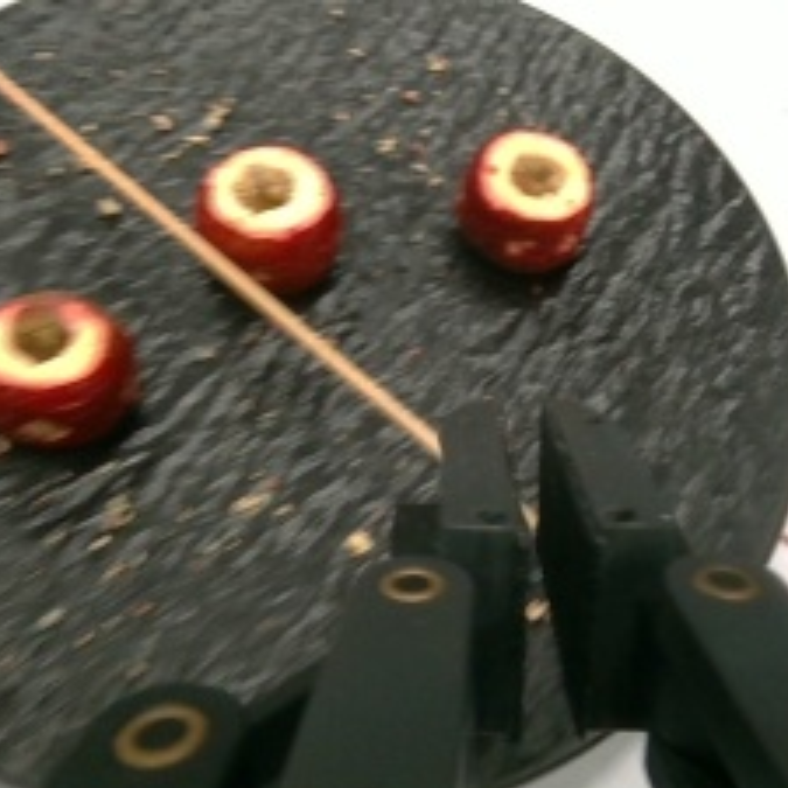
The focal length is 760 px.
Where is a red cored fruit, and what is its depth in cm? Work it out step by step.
Position in the image: (47, 355)
Edge pixels: (49, 292), (49, 446)
Apparent span = 446 - 292 = 154 px
Physical span ≈ 2.8 cm
Distance = focal length × physical span / apparent span = 760 × 2.8 / 154 = 13.8 cm
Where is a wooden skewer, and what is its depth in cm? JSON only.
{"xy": [232, 274], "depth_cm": 15.7}
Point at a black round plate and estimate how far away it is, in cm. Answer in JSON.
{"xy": [12, 586], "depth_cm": 12.3}
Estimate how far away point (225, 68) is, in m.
0.191
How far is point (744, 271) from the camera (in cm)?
17.2
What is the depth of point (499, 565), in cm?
7.7
